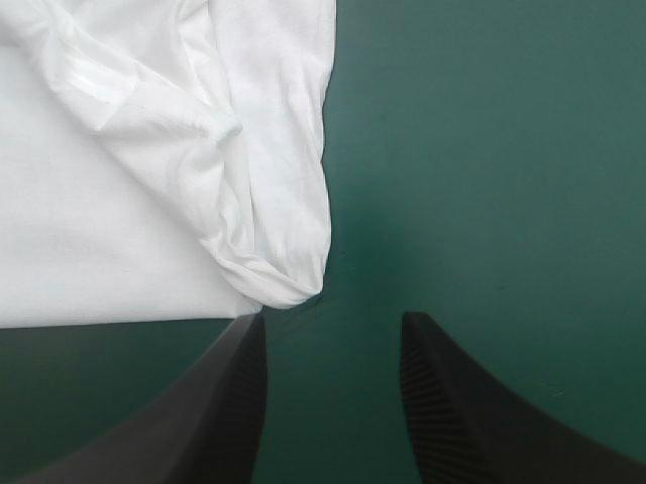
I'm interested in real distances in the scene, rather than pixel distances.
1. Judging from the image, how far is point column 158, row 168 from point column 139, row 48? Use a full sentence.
The direct distance between point column 158, row 168 and point column 139, row 48 works out to 66 millimeters.
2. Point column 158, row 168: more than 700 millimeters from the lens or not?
No.
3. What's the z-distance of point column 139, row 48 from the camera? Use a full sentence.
From the viewpoint of this photo, point column 139, row 48 is 278 millimeters away.
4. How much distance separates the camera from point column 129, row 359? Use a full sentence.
From where the picture was taken, point column 129, row 359 is about 292 millimeters away.
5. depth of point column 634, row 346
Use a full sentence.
The distance from the camera to point column 634, row 346 is 273 millimeters.
